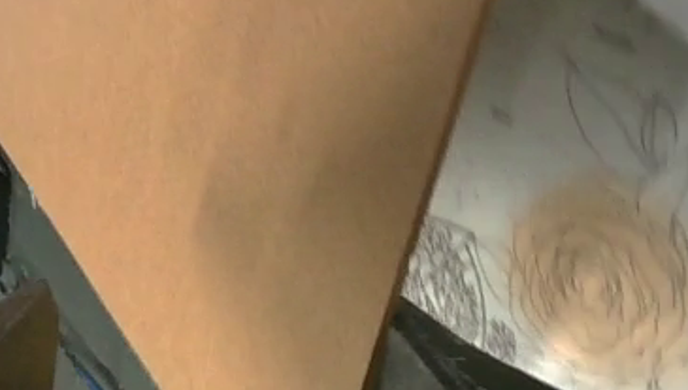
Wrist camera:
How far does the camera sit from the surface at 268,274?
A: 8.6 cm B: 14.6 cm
B
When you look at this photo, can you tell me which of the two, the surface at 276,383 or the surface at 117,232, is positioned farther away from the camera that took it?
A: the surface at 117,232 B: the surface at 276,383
A
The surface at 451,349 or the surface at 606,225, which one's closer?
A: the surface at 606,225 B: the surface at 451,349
B
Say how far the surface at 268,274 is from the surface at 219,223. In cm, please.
1.6 cm
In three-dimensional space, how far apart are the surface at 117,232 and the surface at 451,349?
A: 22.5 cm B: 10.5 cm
B
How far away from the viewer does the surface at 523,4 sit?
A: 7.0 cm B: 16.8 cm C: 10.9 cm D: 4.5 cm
B
